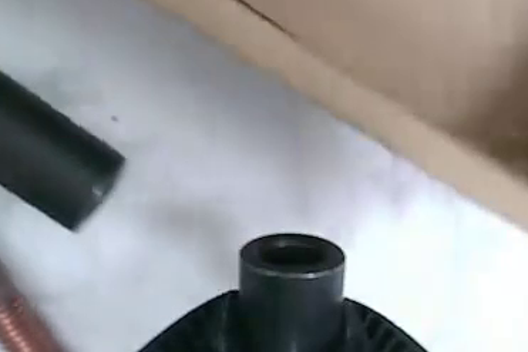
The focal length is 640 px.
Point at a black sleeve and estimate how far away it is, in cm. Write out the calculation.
Pixel: (292, 337)
Endpoints: (233, 337), (343, 341)
Apparent size = √((343 − 233)² + (341 − 337)²) = 110 px
Actual size ≈ 2.1 cm
Distance from the camera = focal length × actual size ÷ apparent size = 640 × 2.1 ÷ 110 = 12.2 cm
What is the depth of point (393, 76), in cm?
12.8
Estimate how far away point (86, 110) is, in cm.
12.9
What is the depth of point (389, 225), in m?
0.137
